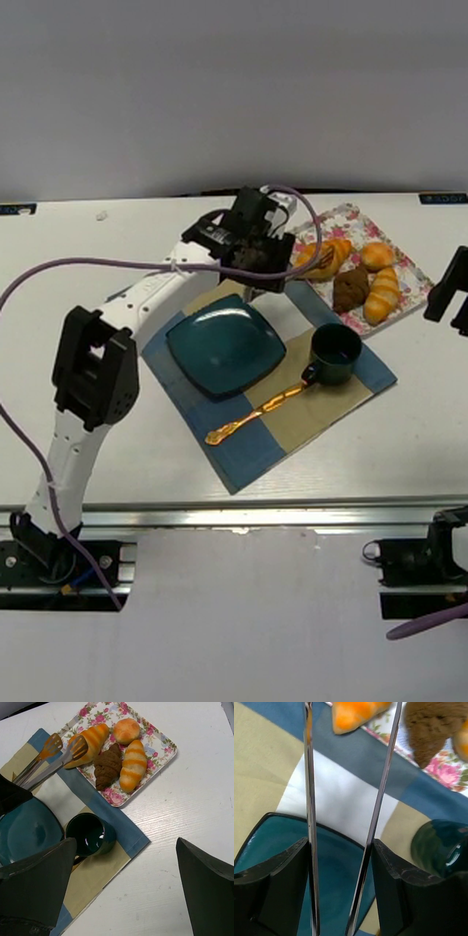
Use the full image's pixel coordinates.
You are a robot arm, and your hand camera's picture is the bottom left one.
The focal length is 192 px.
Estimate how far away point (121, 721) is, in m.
0.47
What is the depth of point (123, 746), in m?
0.50
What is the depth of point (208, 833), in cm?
41.9
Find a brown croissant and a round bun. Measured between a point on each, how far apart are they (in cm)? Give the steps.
Brown croissant: at (107, 765), depth ≈ 44.6 cm
Round bun: at (126, 730), depth ≈ 46.3 cm
Gap in the image plane ≈ 10.2 cm
Depth gap = 46.3 - 44.6 = 1.7 cm
Distance = √(gap in the image plane² + depth gap²) = √(10.2² + 1.7²) = 10.3 cm
